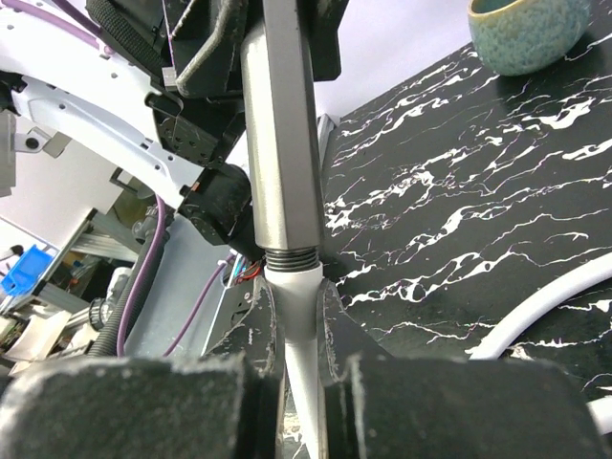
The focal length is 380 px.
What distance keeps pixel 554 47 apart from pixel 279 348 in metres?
0.426

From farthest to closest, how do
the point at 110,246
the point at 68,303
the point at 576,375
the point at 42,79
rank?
the point at 110,246 → the point at 68,303 → the point at 42,79 → the point at 576,375

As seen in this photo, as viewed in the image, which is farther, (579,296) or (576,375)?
(579,296)

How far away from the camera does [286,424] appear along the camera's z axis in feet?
1.116

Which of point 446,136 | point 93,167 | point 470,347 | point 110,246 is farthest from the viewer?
point 110,246

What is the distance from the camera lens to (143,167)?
425mm

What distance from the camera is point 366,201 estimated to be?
0.464m

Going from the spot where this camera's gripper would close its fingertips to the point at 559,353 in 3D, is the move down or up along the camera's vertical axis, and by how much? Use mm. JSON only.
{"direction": "down", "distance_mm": 57}

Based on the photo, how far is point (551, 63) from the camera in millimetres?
389

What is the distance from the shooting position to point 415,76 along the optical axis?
0.567m

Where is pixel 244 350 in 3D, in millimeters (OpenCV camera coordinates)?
(-14, 24, 78)

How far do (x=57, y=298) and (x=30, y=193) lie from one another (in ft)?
1.923

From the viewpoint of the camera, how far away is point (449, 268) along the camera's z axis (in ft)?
1.073

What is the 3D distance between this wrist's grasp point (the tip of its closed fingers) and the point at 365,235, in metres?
0.287

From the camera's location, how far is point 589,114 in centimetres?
32.5

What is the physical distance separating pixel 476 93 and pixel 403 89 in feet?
0.481

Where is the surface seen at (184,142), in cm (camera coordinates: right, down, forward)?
(-10.5, -7.6, 31.1)

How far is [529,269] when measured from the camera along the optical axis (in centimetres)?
28.0

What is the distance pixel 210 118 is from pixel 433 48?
1.417 ft

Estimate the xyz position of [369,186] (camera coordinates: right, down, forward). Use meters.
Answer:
(0.076, -0.059, 0.477)

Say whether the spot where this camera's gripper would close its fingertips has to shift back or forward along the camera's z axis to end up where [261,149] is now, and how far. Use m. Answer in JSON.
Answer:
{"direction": "back", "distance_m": 0.022}

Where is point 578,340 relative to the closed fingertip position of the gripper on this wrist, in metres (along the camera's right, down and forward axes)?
(0.171, 0.048, 0.084)

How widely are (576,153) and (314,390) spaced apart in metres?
0.308

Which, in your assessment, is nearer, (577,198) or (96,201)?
(577,198)

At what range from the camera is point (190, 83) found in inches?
6.17

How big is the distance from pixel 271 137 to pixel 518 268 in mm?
245

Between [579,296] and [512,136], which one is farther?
[512,136]
